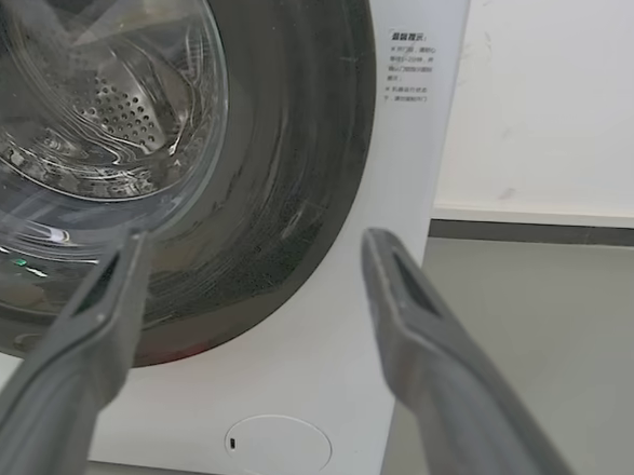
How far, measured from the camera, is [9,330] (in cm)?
46.1

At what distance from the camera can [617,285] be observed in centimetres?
102.6

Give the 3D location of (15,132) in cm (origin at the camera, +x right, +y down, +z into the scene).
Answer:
(-26.6, -9.3, 43.9)

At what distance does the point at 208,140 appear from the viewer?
0.40 m

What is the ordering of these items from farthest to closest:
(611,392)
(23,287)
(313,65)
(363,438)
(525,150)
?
(525,150) > (611,392) > (363,438) > (23,287) > (313,65)

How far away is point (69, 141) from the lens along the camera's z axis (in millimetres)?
444

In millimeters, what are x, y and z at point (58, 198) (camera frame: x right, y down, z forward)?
(-235, -36, 461)

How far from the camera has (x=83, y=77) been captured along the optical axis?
0.42 meters

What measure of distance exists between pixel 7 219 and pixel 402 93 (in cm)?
35.3

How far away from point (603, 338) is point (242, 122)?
768 millimetres

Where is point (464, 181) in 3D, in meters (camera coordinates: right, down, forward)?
(0.281, -0.110, 1.081)

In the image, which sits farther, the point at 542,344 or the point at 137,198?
the point at 542,344

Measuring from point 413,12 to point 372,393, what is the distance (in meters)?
0.36

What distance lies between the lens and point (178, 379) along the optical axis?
1.773ft

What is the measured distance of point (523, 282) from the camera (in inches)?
40.37

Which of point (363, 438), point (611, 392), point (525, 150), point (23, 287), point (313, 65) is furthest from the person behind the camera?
point (525, 150)

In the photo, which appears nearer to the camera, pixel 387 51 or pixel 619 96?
pixel 387 51

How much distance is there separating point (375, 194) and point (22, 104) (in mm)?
307

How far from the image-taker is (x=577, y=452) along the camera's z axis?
0.70m

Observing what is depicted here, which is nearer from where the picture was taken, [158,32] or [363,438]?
[158,32]

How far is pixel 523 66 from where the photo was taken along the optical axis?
3.149 ft

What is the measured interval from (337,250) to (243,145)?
0.13 meters

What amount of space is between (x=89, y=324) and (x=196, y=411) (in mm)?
518
